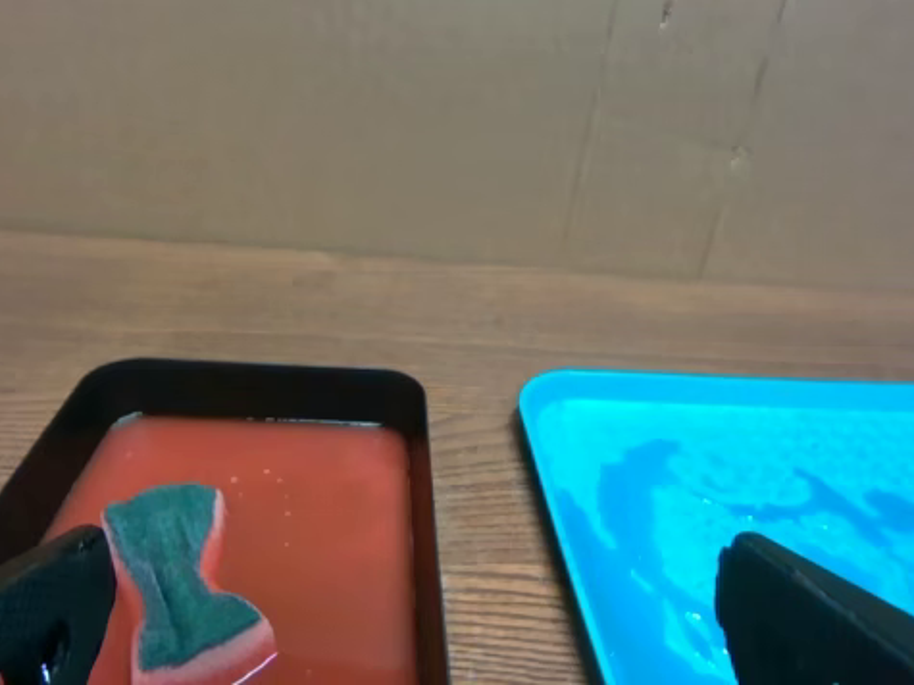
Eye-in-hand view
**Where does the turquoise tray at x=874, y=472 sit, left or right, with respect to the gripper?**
The answer is right.

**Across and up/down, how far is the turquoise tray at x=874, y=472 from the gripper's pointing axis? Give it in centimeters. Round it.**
You'd move 28 cm right and 17 cm down.

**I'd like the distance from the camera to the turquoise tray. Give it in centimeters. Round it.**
Roughly 38 cm from the viewpoint.

